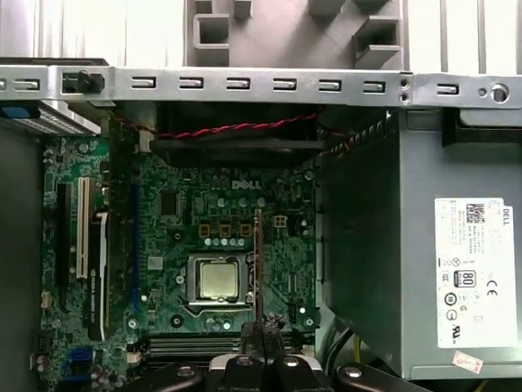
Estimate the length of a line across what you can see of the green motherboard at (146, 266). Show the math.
Actual size ~ 24.3 cm
Edge pixels: (42, 269), (315, 263)
Apparent size = sqrt((315 - 42)**2 + (269 - 263)**2) = 273 px
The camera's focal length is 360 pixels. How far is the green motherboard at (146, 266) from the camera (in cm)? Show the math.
Distance from the camera = focal length * actual size / apparent size = 360 * 24.3 / 273 = 32.0 cm
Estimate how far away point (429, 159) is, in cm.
18.6
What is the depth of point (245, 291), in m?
0.316
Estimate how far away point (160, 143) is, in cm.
17.9
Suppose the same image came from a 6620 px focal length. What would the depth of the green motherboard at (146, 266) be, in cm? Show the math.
Distance from the camera = focal length * actual size / apparent size = 6620 * 24.3 / 273 = 589.3 cm
